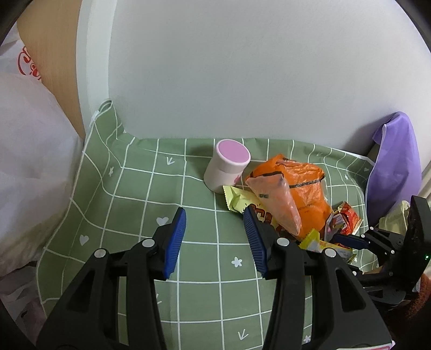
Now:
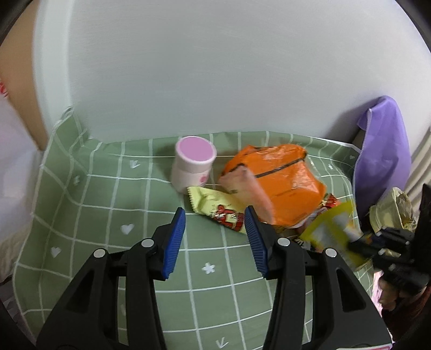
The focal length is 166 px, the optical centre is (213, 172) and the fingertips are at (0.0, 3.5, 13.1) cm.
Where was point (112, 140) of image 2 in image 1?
[147, 136]
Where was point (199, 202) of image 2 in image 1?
[231, 200]
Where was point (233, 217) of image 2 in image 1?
[262, 216]
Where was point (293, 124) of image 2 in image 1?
[316, 135]
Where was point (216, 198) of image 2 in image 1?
[248, 198]
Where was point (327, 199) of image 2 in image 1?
[342, 207]
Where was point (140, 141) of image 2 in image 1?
[175, 139]
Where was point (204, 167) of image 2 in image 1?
[240, 169]
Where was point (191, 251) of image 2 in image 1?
[222, 245]
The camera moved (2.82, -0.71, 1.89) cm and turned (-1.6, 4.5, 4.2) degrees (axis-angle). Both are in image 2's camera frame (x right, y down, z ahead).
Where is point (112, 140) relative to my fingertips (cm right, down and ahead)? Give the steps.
Match in image 1: (147, 136)
Lens distortion: too large to triangulate
Estimated depth ≈ 24.0 cm
Right of the camera ≈ -17.0 cm
Down from the camera ≈ -5.5 cm
Offset = (right, down, depth) − fingertips = (-17.0, -5.5, 24.0) − (0.0, 3.5, 13.1) = (-17.0, -9.0, 10.9) cm
Between the fingers? no
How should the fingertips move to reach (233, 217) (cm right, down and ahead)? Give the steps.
Match in image 1: (262, 216)
Lens distortion: too large to triangulate
Estimated depth ≈ 19.7 cm
Right of the camera ≈ 2.5 cm
Down from the camera ≈ 5.5 cm
Offset = (right, down, depth) − fingertips = (2.5, 5.5, 19.7) − (0.0, 3.5, 13.1) = (2.5, 2.0, 6.6) cm
Between the fingers? no
